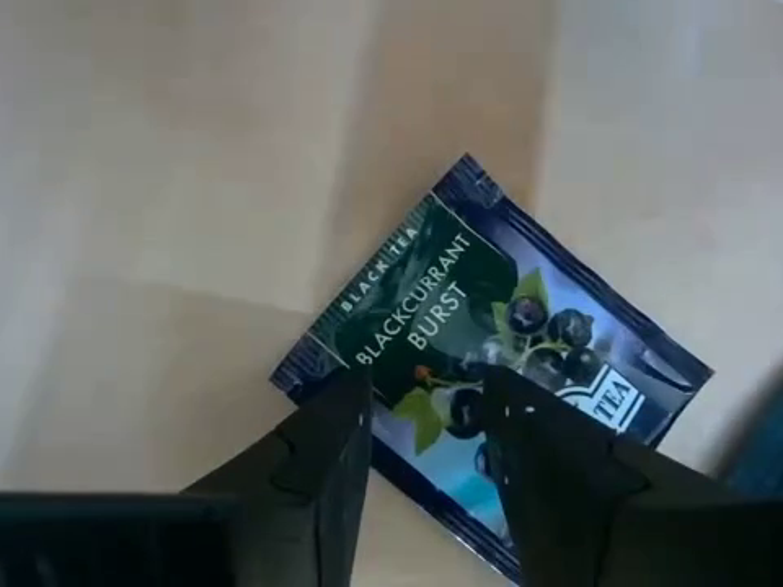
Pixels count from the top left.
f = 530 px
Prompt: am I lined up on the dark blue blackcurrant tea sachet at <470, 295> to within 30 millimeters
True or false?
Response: True.

